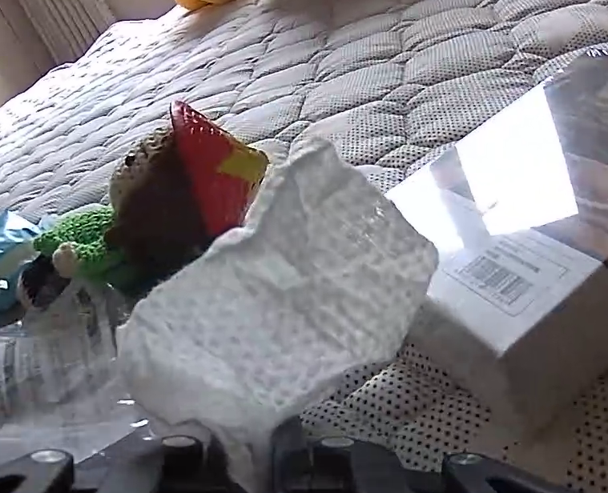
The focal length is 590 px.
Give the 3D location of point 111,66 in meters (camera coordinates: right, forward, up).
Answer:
(-0.345, 1.020, 0.334)

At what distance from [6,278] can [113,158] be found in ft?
0.710

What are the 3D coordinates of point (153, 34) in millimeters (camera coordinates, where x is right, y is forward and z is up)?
(-288, 1099, 421)

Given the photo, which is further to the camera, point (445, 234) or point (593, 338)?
point (445, 234)

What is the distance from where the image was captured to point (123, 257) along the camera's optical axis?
0.259 meters

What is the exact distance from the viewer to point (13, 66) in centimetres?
219.5

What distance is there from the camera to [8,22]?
2.196 meters

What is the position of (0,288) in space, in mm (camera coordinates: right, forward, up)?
(-163, 292, -22)

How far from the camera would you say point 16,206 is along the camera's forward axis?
0.539 m

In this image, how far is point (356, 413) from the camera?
165 millimetres

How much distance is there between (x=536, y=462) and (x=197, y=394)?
80 millimetres

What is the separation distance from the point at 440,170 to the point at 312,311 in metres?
0.091

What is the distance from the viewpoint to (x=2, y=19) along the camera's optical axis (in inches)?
85.57

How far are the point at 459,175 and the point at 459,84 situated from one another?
156mm

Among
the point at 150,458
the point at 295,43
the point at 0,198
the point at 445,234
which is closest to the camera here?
the point at 150,458

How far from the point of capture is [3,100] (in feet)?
6.883

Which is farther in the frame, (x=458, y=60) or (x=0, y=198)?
(x=0, y=198)

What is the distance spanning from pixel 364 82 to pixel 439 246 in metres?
0.248

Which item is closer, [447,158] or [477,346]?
[477,346]

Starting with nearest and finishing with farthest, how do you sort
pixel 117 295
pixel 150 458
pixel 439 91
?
pixel 150 458 → pixel 117 295 → pixel 439 91

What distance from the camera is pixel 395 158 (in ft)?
0.917

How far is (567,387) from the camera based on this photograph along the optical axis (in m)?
0.130

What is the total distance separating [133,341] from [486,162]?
0.393 ft
